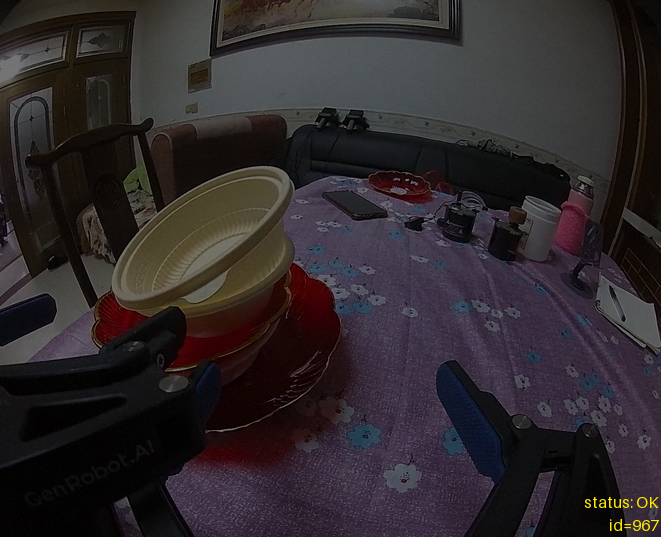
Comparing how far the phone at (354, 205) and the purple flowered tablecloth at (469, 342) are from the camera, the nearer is the purple flowered tablecloth.
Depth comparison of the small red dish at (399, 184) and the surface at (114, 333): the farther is the small red dish at (399, 184).
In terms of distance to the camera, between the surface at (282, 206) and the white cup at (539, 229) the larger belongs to the white cup at (539, 229).
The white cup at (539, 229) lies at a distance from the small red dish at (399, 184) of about 40.8 cm.
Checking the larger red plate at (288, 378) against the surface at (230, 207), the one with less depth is the larger red plate at (288, 378).
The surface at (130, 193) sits 201.0 cm from the camera.
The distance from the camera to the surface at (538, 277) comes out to 36.5 cm.
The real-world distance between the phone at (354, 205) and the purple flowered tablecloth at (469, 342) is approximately 38.2 cm.
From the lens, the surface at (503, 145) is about 136.4 cm away.
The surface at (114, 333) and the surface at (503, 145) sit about 190.8 cm from each other.
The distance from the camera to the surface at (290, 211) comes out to 52.1 cm.
